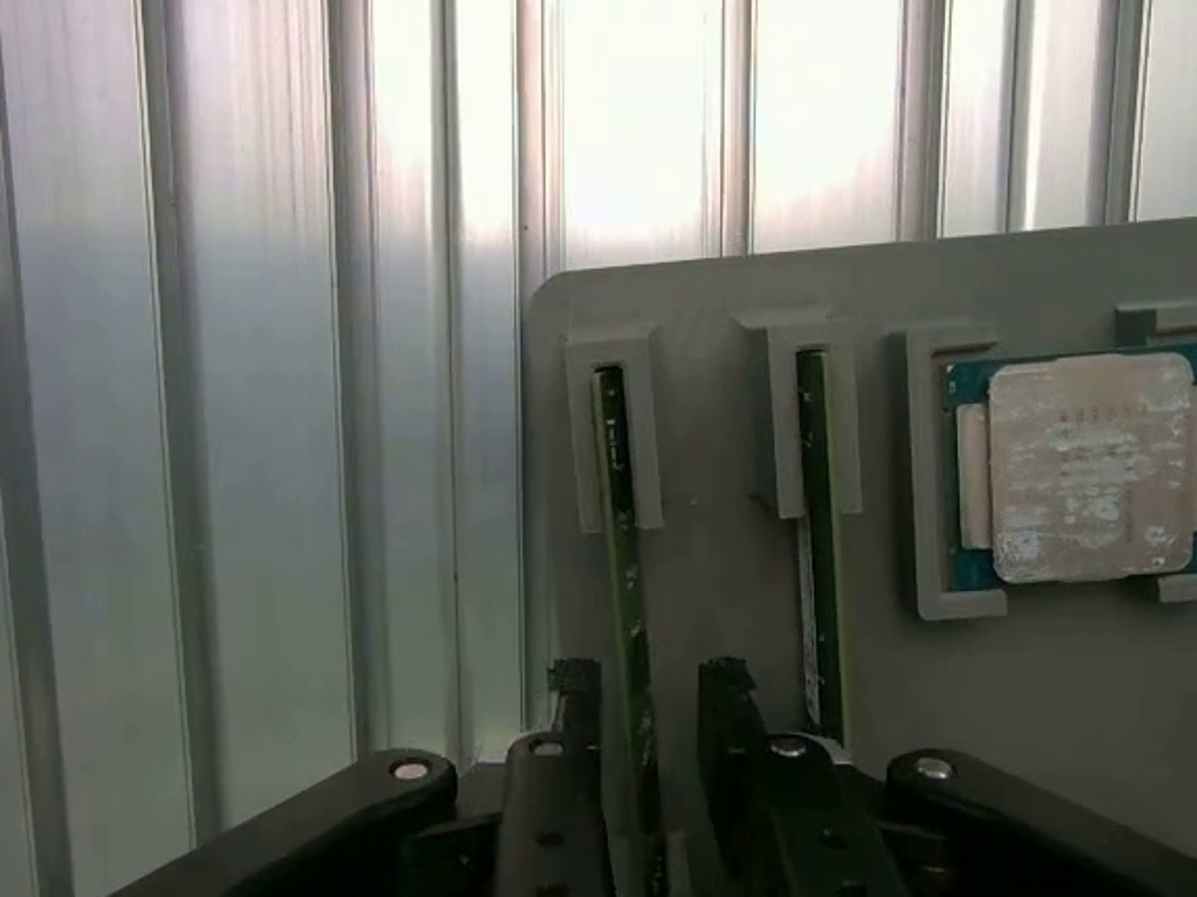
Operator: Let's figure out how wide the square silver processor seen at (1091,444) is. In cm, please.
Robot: Best guess: 3.9 centimetres.
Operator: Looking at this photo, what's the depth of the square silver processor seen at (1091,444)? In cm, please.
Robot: That's 15.5 centimetres.
